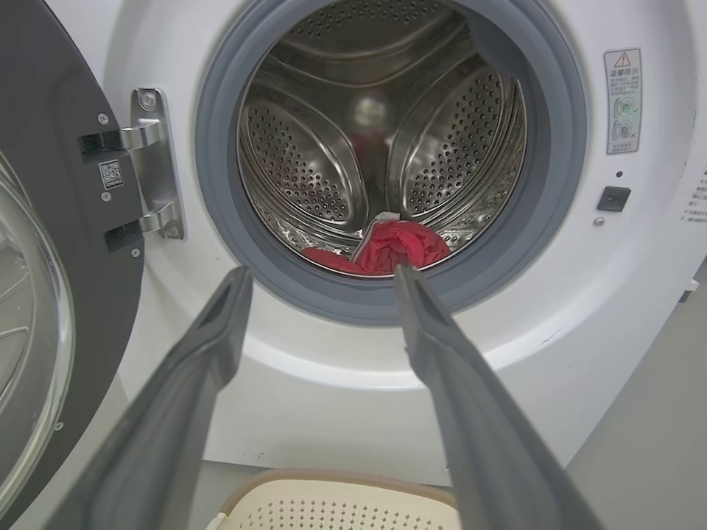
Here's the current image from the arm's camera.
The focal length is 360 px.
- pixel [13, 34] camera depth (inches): 7
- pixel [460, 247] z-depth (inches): 18
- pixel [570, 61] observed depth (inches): 11
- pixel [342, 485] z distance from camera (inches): 17
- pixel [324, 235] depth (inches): 31
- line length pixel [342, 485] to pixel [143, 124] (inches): 17
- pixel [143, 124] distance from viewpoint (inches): 12
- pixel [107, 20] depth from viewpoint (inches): 10
